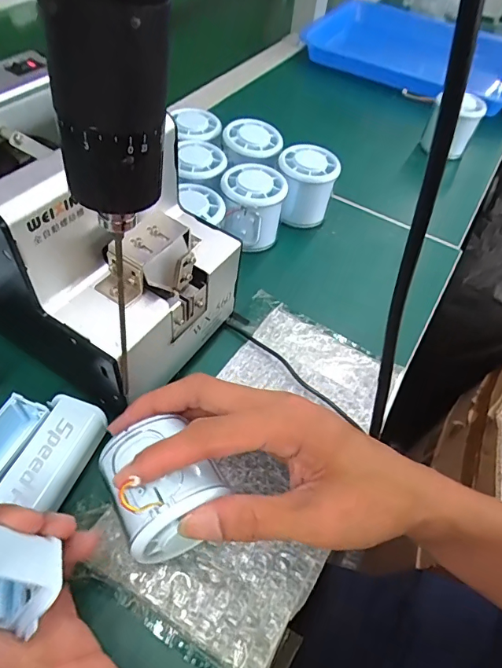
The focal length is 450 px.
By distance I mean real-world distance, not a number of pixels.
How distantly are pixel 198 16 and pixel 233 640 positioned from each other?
116.5 cm

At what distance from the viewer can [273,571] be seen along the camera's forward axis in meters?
0.249

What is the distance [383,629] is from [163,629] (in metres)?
0.237

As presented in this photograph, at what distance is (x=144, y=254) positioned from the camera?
0.254 metres

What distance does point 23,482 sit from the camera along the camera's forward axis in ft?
0.806

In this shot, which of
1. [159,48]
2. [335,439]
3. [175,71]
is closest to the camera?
[159,48]

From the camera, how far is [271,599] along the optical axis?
0.794 ft

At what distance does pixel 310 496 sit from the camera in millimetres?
212

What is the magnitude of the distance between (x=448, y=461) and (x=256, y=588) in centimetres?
51.7

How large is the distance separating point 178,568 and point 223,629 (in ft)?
0.125

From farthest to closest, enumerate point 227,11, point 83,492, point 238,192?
point 227,11 → point 238,192 → point 83,492

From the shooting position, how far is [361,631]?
0.382 metres

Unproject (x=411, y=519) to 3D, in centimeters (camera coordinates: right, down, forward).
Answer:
(8.1, 9.3, 22.4)

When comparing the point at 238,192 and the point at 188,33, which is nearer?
the point at 238,192

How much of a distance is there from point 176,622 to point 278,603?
0.180 ft

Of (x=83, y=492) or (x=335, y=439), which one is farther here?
(x=83, y=492)

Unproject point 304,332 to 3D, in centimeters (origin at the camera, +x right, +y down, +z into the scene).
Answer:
(4.3, -0.1, 35.8)

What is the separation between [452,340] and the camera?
716 mm

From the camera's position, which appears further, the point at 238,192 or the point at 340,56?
the point at 340,56

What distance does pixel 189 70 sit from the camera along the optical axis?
3.575 feet

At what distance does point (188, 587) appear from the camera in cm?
24.1

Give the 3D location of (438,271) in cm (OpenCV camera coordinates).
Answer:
(19.6, -6.5, 46.5)
